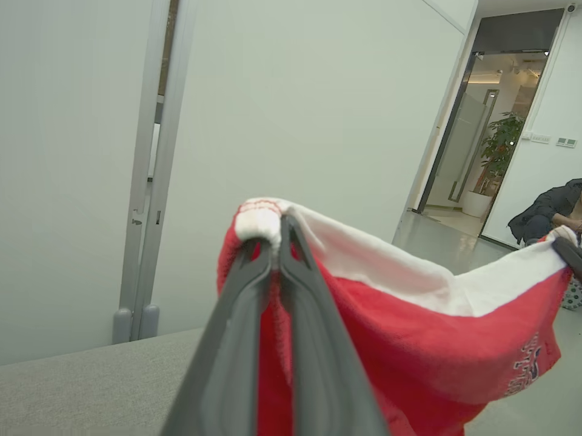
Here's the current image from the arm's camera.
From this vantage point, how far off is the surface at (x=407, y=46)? 950 mm.
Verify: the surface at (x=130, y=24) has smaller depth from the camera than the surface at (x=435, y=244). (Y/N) Y.
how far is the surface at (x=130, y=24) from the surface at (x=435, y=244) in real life 3366 mm.
